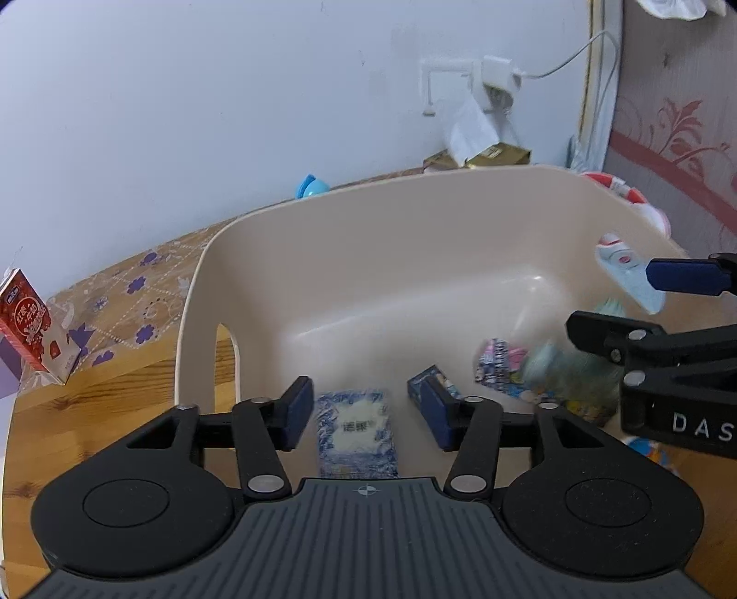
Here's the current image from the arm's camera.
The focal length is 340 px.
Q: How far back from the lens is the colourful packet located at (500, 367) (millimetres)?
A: 238 mm
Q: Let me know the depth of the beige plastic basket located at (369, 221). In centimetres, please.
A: 24.7 cm
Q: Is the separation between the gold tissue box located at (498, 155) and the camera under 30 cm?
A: no
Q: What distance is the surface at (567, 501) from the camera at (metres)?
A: 0.048 m
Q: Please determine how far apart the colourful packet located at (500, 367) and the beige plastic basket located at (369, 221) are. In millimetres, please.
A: 144 mm
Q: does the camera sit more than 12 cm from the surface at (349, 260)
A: yes
